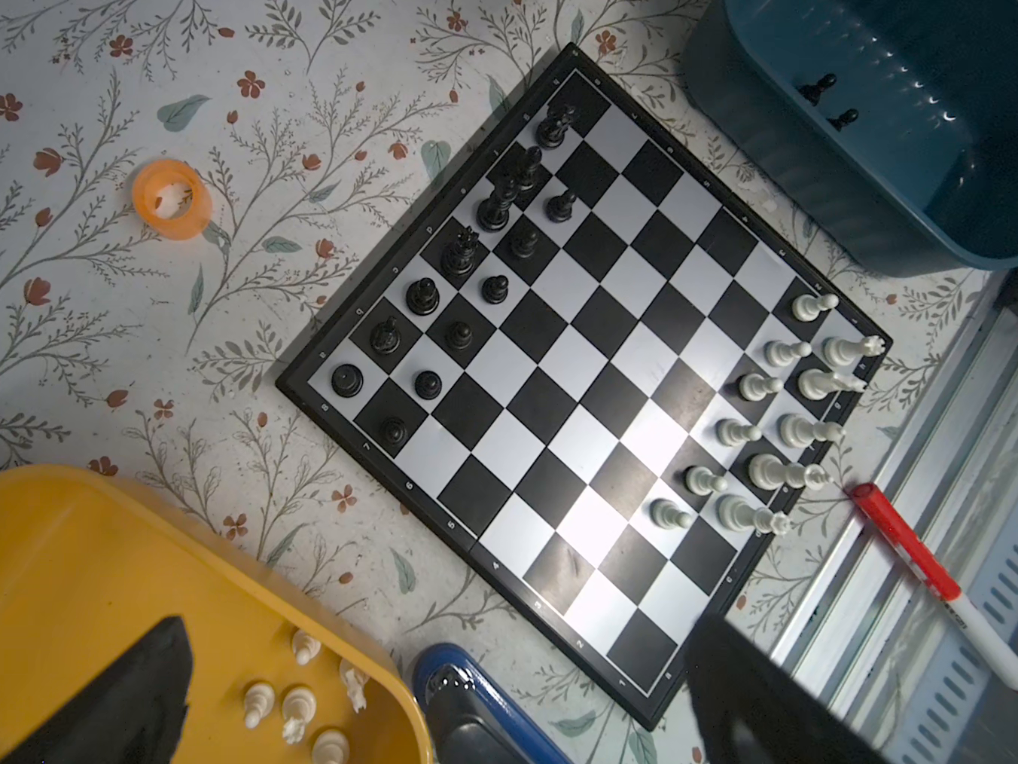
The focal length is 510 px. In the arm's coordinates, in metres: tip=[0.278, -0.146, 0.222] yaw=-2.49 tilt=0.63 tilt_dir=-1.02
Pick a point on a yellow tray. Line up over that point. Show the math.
Yellow tray: pixel (58, 559)
Spot straight below the gripper: (407, 508)
Gap right in the picture ≈ -0.188 m
Gap up in the picture ≈ -0.022 m
Picture right, in the arm's axes = (cos(yaw), sin(yaw)) = (cos(-2.49), sin(-2.49)) = (-0.795, -0.606)
Picture up, in the arm's axes = (-sin(yaw), cos(yaw)) = (0.606, -0.795)
Move = gap right × picture right + gap up × picture up = -0.188 × (-0.795, -0.606) + (-0.022) × (0.606, -0.795) = (0.136, 0.131) m
New position = tip + move = (0.278, -0.146) + (0.136, 0.131) = (0.414, -0.015) m
Length of the move = √(0.136² + 0.131²) = 0.189 m
Lined up before the move (within 0.02 m)? 0.189 ≥ 0.02, so no
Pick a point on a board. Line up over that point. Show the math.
Board: pixel (565, 427)
Spot straight below the gripper: (407, 508)
Gap right in the picture ≈ 0.094 m
Gap up in the picture ≈ 0.043 m
Picture right, in the arm's axes = (cos(yaw), sin(yaw)) = (cos(-2.49), sin(-2.49)) = (-0.795, -0.606)
Picture up, in the arm's axes = (-sin(yaw), cos(yaw)) = (0.606, -0.795)
Move = gap right × picture right + gap up × picture up = 0.094 × (-0.795, -0.606) + 0.043 × (0.606, -0.795) = (-0.049, -0.091) m
New position = tip + move = (0.278, -0.146) + (-0.049, -0.091) = (0.229, -0.237) m
Length of the move = √((-0.049)² + (-0.091)²) = 0.103 m
Lined up before the move (within 0.02 m)? 0.103 ≥ 0.02, so no
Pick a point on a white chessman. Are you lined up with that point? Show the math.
White chessman: pixel (841, 352)
Spot straight below the gripper: (407, 508)
Gap right in the picture ≈ 0.275 m
Gap up in the picture ≈ 0.086 m
Picture right, in the arm's axes = (cos(yaw), sin(yaw)) = (cos(-2.49), sin(-2.49)) = (-0.795, -0.606)
Picture up, in the arm's axes = (-sin(yaw), cos(yaw)) = (0.606, -0.795)
Move = gap right × picture right + gap up × picture up = 0.275 × (-0.795, -0.606) + 0.086 × (0.606, -0.795) = (-0.167, -0.235) m
New position = tip + move = (0.278, -0.146) + (-0.167, -0.235) = (0.111, -0.381) m
Length of the move = √((-0.167)² + (-0.235)²) = 0.288 m
Lined up (within 0.02 m)? 0.288 ≥ 0.02, so no
